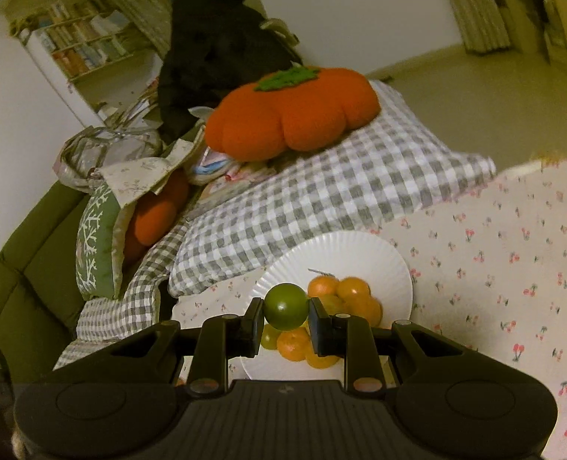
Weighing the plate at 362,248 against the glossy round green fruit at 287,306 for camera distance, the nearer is the glossy round green fruit.
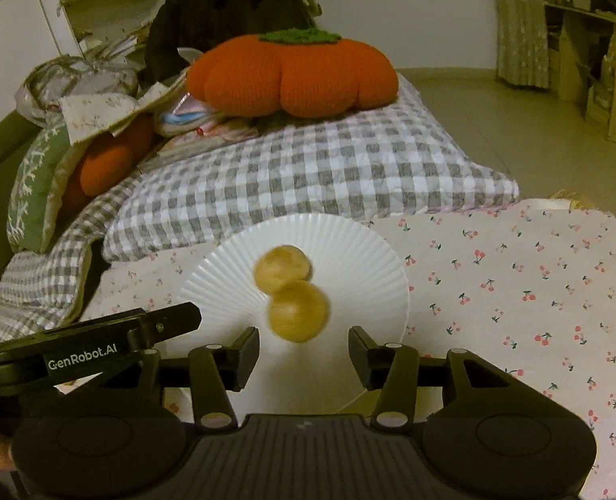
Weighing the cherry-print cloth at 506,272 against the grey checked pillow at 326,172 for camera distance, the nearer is the cherry-print cloth.
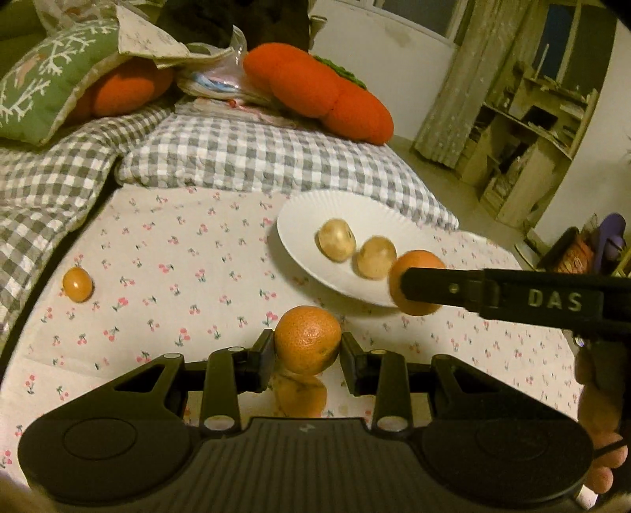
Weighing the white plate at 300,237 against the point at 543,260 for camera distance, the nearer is the white plate at 300,237.
